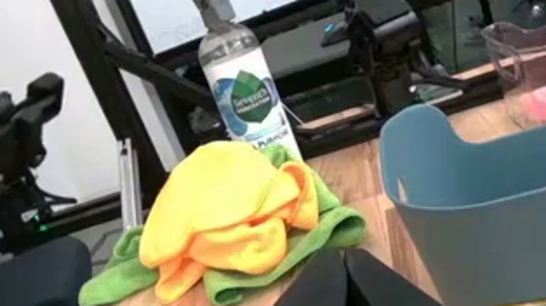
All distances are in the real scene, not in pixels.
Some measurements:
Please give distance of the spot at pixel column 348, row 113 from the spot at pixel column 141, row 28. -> About 309.3 centimetres.
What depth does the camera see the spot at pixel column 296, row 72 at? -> Roughly 113.6 centimetres.
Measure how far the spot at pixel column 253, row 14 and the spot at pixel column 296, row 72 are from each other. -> approx 261.0 centimetres
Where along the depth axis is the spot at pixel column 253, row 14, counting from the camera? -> Looks like 364.1 centimetres.
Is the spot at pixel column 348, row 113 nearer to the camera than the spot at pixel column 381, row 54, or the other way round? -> The spot at pixel column 381, row 54 is nearer.
